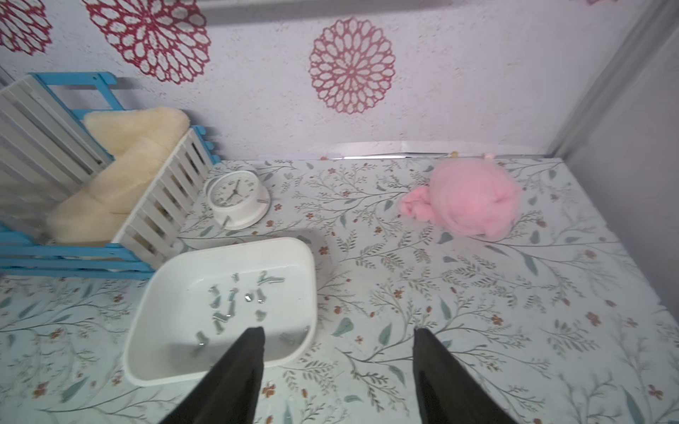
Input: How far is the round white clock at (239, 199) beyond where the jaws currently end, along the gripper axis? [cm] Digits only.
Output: 35.1
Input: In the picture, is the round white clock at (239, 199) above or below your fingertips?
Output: above
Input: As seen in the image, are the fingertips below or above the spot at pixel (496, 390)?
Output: above
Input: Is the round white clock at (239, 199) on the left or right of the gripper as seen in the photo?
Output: left
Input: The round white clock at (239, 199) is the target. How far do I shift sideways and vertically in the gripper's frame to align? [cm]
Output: 19.1 to the left; 10.3 down
